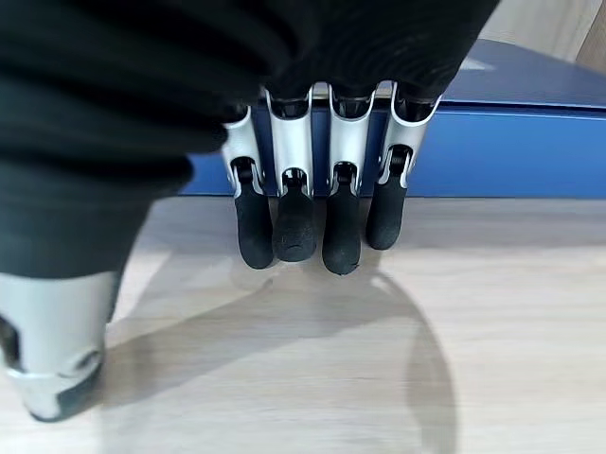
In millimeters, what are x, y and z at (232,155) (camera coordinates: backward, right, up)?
(-118, -22, 34)

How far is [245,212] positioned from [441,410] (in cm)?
9.7

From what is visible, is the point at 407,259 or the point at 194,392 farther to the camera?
the point at 407,259

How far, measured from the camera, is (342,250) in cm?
11.6

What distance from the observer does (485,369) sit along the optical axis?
3.93 inches

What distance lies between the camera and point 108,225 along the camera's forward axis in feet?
0.204

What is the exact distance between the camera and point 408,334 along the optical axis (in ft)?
0.352

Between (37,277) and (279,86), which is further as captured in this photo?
(279,86)

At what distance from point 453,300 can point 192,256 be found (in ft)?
0.355

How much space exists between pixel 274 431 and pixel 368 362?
37mm

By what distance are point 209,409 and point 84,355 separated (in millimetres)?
38

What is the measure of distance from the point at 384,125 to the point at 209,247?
0.296 ft

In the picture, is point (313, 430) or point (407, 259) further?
point (407, 259)

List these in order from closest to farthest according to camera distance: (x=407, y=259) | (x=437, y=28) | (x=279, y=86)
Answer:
(x=437, y=28), (x=279, y=86), (x=407, y=259)

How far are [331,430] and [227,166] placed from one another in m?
0.099

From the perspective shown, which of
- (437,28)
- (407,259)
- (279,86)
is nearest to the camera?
(437,28)

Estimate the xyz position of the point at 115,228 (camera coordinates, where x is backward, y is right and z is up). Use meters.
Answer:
(-0.064, -0.037, 0.003)

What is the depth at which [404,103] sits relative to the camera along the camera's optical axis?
0.102 metres

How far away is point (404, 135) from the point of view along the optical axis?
11.2 centimetres

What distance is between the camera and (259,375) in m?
0.097

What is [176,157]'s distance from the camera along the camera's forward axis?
6.4cm

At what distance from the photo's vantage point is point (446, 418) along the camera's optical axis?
90 mm

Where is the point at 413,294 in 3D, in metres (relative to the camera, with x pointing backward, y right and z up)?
(-0.119, 0.049, -0.021)
